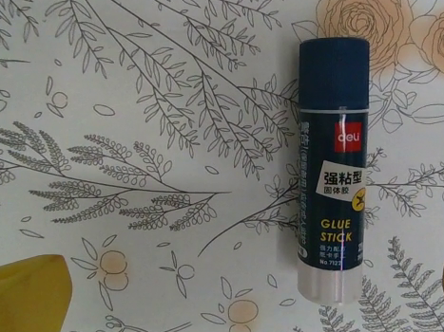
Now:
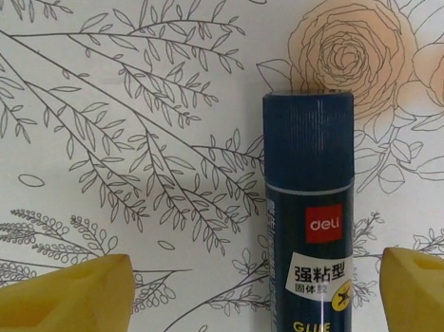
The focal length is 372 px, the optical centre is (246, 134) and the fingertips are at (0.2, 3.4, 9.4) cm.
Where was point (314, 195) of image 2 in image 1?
[340, 114]
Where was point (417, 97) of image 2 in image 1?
[412, 56]
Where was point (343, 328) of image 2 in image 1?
[359, 227]
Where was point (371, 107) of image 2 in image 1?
[377, 62]
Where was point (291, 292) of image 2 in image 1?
[320, 194]
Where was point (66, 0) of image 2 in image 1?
out of view
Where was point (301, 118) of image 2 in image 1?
[332, 53]
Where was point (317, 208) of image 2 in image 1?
[343, 124]
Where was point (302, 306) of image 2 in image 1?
[329, 205]
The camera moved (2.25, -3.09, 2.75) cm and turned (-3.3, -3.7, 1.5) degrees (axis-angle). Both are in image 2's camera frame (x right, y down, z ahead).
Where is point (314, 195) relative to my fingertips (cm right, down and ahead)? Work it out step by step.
In image 1: (340, 114)
Lens distortion: small
Corrected for the turn = (340, 114) rotated by (3.3, 3.7, -1.5) degrees = (366, 89)
Parallax in y = 89 - 195 = -106 px
Pixels from centre = 89 - 134 = -45 px
Depth = (focal length · move down - pixels from centre · move ahead) / parallax = (372 · (-3.09) - (-45) · 2.75) / (-106) = (-1149.48 - (-123.75)) / (-106) = -1025.73 / (-106) = 9.7 cm
Right of the camera = (x - centre x) · depth / focal length = (314 - 246) · 9.7 / 372 = 1.8 cm
Down from the camera = (y - centre y) · depth / focal length = (195 - 134) · 9.7 / 372 = 1.6 cm
Offset = (right, down, depth) - fingertips = (1.8, 1.6, 9.7) - (0.2, 3.4, 9.4) = (1.6, -1.8, 0.3) cm
Between the fingers? maybe
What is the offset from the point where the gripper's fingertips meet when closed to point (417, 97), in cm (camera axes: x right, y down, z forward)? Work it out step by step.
In image 1: (412, 56)
Lens distortion: small
Corrected for the turn = (412, 56) rotated by (3.3, 3.7, -1.5) degrees = (442, 26)
Parallax in y = 26 - 97 = -71 px
Pixels from centre = 26 - 134 = -108 px
Depth = (focal length · move down - pixels from centre · move ahead) / parallax = (372 · (-3.09) - (-108) · 2.75) / (-71) = (-1149.48 - (-297)) / (-71) = -852.48 / (-71) = 12.0 cm
Right of the camera = (x - centre x) · depth / focal length = (417 - 246) · 12.0 / 372 = 5.5 cm
Down from the camera = (y - centre y) · depth / focal length = (97 - 134) · 12.0 / 372 = -1.2 cm
Offset = (right, down, depth) - fingertips = (5.5, -1.2, 12.0) - (0.2, 3.4, 9.4) = (5.3, -4.6, 2.6) cm
Between the fingers? no
